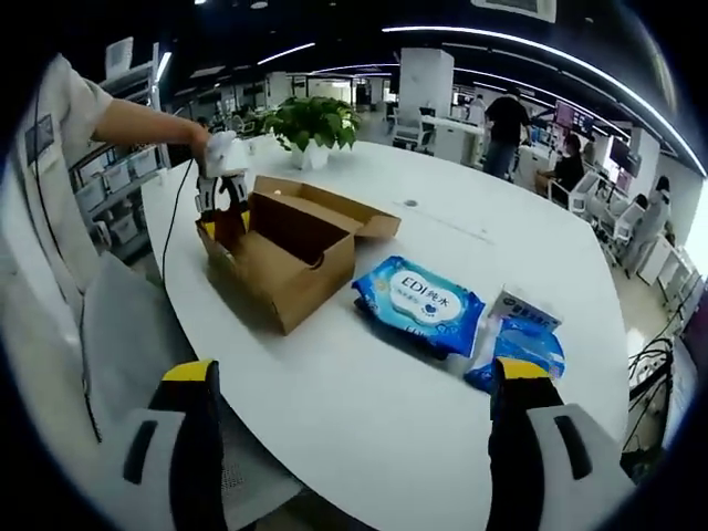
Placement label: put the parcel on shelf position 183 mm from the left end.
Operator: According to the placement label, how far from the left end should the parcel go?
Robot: 183 mm
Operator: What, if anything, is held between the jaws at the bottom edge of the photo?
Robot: Nothing
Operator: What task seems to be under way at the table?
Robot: Packing items into a box
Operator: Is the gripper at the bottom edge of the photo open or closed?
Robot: Open
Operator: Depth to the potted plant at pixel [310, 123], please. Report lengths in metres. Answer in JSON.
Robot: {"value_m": 0.687}
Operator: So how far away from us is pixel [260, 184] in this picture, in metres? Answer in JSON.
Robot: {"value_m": 0.485}
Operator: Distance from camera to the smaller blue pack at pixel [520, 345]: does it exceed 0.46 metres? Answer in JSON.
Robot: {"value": false}
